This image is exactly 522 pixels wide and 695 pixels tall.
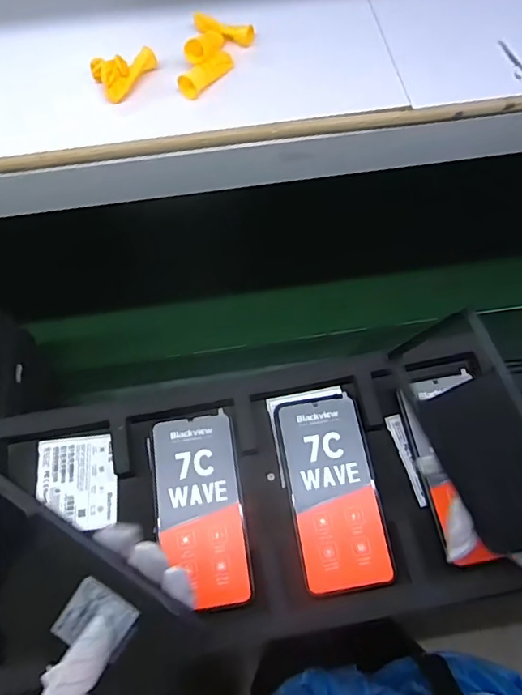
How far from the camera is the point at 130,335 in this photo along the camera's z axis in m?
0.913

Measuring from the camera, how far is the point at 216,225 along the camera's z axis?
0.895 m

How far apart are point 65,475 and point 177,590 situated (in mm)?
230

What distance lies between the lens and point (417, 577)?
417 millimetres

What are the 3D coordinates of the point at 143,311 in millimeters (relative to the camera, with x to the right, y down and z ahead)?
(-207, -64, 910)

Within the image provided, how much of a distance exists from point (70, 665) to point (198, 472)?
197 millimetres

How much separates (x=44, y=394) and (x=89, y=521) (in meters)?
0.329

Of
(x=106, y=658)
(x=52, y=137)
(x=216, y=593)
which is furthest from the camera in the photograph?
(x=52, y=137)

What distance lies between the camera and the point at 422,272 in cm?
84.1

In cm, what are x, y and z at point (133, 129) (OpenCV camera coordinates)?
(-25.3, -43.2, 102.0)

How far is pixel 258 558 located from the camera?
433mm

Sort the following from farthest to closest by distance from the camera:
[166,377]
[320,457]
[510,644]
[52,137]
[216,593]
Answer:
[510,644] > [52,137] > [166,377] > [320,457] > [216,593]

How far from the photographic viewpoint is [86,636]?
28.4 centimetres

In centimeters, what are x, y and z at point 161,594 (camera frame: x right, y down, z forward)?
(-5.5, 13.8, 28.8)

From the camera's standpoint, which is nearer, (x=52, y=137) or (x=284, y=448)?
(x=284, y=448)

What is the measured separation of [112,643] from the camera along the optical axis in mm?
287

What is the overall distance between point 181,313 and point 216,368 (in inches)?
6.78

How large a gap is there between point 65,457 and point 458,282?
0.648m

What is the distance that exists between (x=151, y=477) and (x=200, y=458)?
50 mm

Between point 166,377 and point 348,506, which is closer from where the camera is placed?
point 348,506

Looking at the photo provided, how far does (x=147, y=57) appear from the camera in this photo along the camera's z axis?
460mm

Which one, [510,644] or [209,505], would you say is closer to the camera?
[209,505]

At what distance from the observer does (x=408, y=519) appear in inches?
17.23
